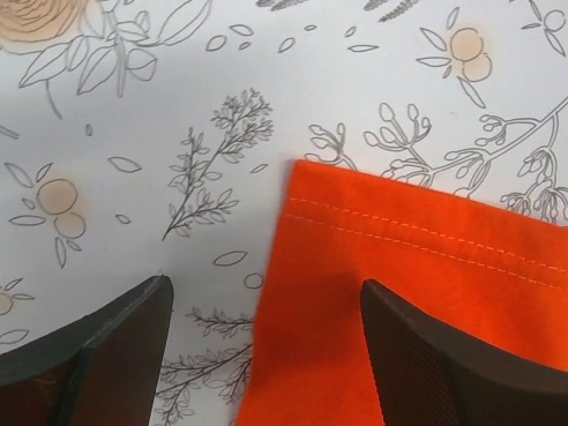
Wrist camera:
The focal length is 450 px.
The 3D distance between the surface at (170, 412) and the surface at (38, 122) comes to 10.8 centimetres.
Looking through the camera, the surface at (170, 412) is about 15.8 centimetres away.
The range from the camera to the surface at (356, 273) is 15.6 centimetres.
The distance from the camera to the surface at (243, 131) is 14.4 centimetres.
